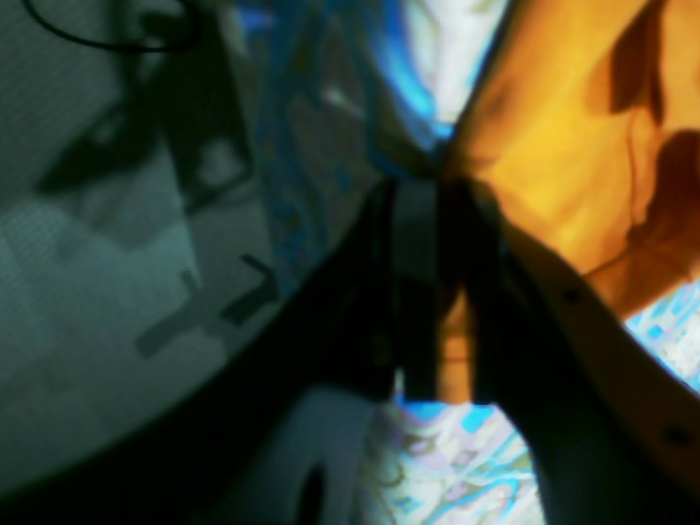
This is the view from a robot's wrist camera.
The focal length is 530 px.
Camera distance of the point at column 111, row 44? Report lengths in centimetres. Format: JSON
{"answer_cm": 75.2}

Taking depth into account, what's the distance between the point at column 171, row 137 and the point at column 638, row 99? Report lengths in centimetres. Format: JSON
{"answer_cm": 81.9}

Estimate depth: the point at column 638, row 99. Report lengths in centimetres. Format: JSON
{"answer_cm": 12.6}

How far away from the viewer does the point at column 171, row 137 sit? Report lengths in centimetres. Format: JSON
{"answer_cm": 85.7}

